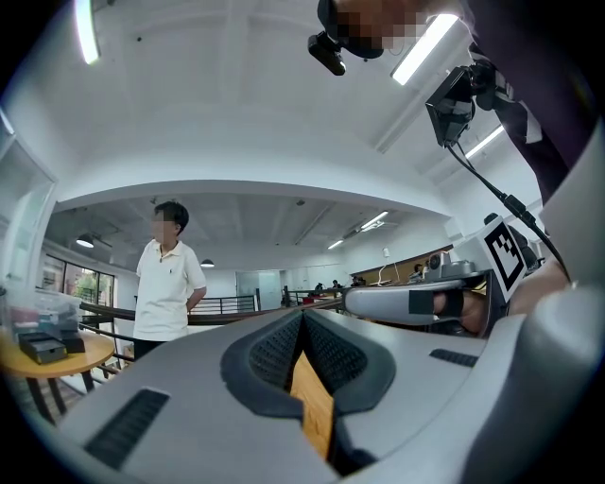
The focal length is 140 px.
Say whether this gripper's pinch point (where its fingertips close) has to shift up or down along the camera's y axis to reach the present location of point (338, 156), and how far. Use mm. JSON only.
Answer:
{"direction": "up", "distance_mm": 1288}

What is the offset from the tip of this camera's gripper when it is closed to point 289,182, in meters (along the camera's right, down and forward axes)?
(-0.169, -0.719, 1.434)

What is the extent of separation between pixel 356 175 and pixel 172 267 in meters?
2.31

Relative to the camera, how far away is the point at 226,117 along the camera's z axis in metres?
1.55

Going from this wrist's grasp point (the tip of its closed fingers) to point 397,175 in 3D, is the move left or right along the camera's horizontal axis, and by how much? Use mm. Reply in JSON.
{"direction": "right", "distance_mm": 1740}

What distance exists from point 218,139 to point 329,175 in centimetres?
153.0

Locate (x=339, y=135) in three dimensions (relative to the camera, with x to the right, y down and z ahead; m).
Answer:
(0.568, -1.681, 1.923)

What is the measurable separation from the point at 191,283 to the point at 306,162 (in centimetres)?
175.8

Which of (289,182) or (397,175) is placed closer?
(289,182)

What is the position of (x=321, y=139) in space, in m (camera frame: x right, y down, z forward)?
(0.261, -1.493, 1.815)

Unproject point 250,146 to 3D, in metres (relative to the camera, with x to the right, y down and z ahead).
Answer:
(-0.670, -1.191, 1.521)

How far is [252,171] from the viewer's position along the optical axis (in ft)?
4.74

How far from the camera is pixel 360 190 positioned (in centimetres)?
190.5

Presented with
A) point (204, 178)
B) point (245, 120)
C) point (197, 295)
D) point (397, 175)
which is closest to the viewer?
point (197, 295)

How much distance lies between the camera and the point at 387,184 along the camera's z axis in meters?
2.13

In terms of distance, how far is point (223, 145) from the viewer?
4.707 feet

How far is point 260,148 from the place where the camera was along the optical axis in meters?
1.55

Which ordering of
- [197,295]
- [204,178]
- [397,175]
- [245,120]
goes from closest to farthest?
[197,295], [204,178], [245,120], [397,175]

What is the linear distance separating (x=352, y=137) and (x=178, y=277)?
282.8cm

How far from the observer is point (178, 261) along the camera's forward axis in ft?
2.38

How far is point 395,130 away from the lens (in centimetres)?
177.8

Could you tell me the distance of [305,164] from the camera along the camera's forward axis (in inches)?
66.07

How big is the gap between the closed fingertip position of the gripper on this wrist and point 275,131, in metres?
2.23

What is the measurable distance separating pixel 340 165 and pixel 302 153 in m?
0.57

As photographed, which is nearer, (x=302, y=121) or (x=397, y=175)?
(x=302, y=121)

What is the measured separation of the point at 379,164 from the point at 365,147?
14.42 inches
